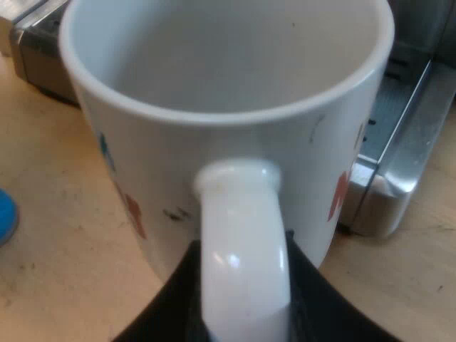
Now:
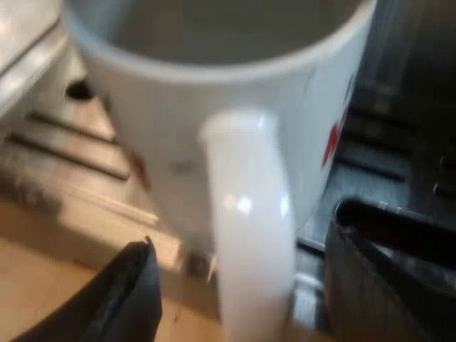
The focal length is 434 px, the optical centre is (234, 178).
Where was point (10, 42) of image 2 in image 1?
out of view
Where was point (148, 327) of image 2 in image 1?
on the gripper
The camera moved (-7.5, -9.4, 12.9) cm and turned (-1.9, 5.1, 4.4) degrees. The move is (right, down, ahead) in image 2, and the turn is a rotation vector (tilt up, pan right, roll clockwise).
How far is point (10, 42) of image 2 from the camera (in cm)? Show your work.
Match in image 1: out of view, so can't triangulate
Depth ≈ 26.2 cm
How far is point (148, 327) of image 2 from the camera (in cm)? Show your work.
Match in image 1: it moves with the camera, so can't triangulate
Depth ≈ 10.9 cm
